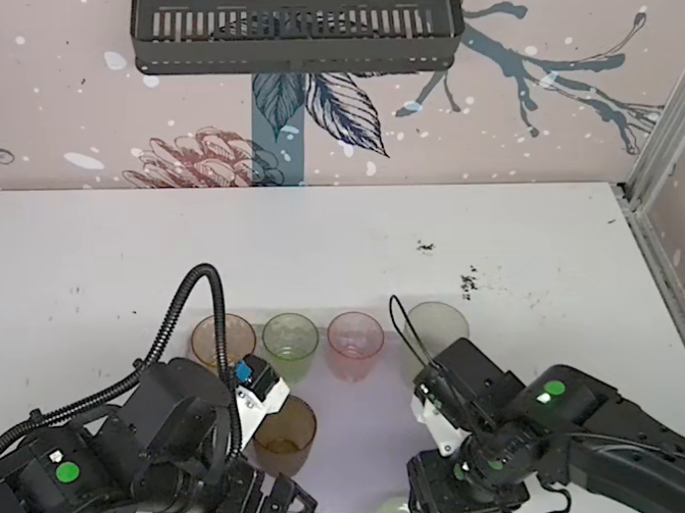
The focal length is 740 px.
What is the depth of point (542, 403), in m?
0.576
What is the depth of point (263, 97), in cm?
114.2
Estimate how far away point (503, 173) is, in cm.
125.8
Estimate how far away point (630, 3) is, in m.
1.023
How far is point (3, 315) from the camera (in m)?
1.089
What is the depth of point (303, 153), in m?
1.222
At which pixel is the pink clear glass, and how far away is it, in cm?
(355, 343), 103.4 cm
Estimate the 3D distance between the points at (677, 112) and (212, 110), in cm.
70.5
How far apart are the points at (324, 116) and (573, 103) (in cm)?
38.4
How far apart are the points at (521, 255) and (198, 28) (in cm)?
59.9
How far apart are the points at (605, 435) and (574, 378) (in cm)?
6.7
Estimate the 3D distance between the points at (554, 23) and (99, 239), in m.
0.744
